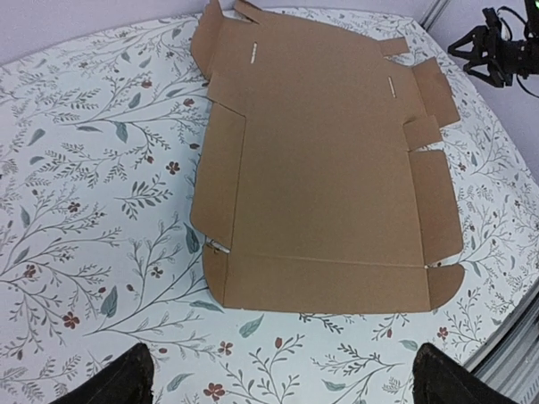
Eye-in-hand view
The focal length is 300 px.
Q: Measuring x from the photo's centre, increasing to the right, is the flower-patterned table cover located at 103,111's horizontal error positive or negative?
A: negative
Q: After the wrist spins the camera 180 degrees about its viewing axis, where does the flower-patterned table cover located at 103,111 appear, left or right?
A: right
